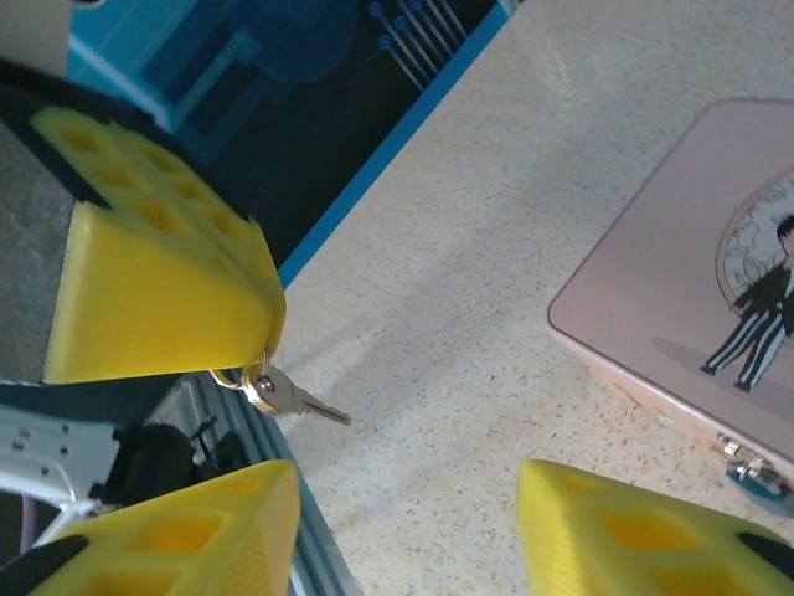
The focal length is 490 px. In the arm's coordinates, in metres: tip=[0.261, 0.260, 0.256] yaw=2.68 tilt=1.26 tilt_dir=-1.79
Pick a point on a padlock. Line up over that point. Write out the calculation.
Padlock: at (757, 474)
Where the gripper would land: below the picture
Offset right in the picture ≈ 0.056 m
Offset up in the picture ≈ 0.048 m
Picture right, in the arm's axes = (cos(yaw), sin(yaw)) = (cos(2.68), sin(2.68)) = (-0.895, 0.445)
Picture up, in the arm's axes = (-sin(yaw), cos(yaw)) = (-0.445, -0.895)
Move = offset right × picture right + offset up × picture up = 0.056 × (-0.895, 0.445) + 0.048 × (-0.445, -0.895) = (-0.071, -0.018) m
New position = tip + move = (0.261, 0.260) + (-0.071, -0.018) = (0.190, 0.242) m
Length of the move = √((-0.071)² + (-0.018)²) = 0.073 m
Lined up already (within 0.02 m)? 0.073 ≥ 0.02, so no
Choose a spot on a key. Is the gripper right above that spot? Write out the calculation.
Key: at (293, 399)
Where the gripper would land: below the picture
Offset right in the picture ≈ -0.022 m
Offset up in the picture ≈ 0.020 m
Picture right, in the arm's axes = (cos(yaw), sin(yaw)) = (cos(2.68), sin(2.68)) = (-0.895, 0.445)
Picture up, in the arm's axes = (-sin(yaw), cos(yaw)) = (-0.445, -0.895)
Move = offset right × picture right + offset up × picture up = -0.022 × (-0.895, 0.445) + 0.020 × (-0.445, -0.895) = (0.011, -0.028) m
New position = tip + move = (0.261, 0.260) + (0.011, -0.028) = (0.272, 0.232) m
Length of the move = √(0.011² + (-0.028)²) = 0.030 m
Lined up (within 0.02 m)? 0.030 ≥ 0.02, so no
